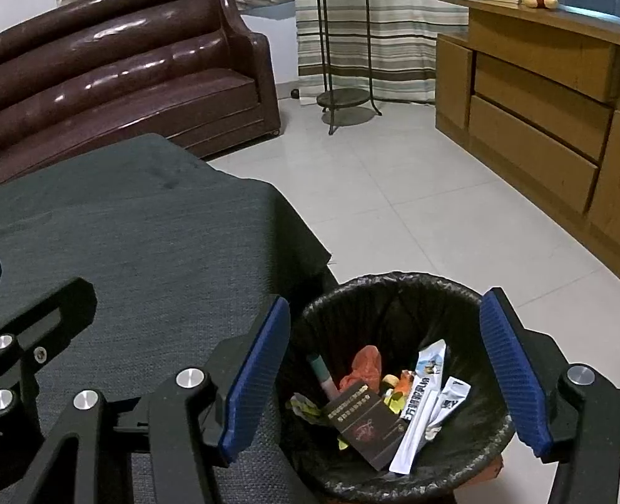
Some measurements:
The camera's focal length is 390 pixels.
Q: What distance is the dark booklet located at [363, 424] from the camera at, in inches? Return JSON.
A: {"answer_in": 13.3}
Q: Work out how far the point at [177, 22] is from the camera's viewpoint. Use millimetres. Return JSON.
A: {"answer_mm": 1784}
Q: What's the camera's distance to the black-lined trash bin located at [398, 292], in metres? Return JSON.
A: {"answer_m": 0.397}
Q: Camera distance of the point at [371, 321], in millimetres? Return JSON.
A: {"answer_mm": 420}
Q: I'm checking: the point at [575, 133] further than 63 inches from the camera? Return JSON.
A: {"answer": false}
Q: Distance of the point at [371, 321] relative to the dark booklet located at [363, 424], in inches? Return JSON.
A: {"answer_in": 4.8}
